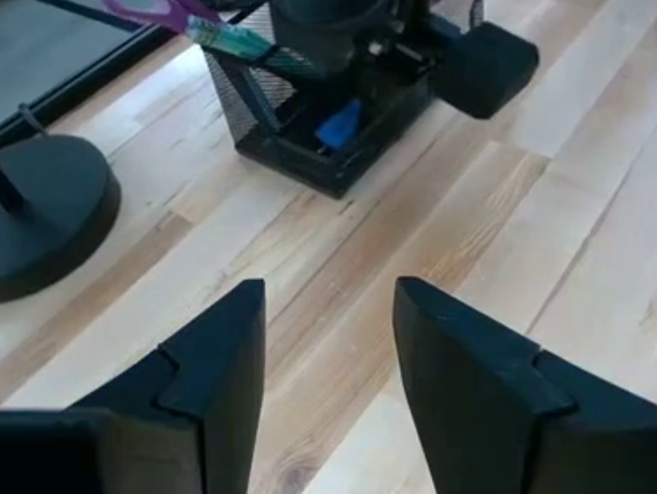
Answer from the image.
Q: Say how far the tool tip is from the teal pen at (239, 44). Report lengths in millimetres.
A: 283
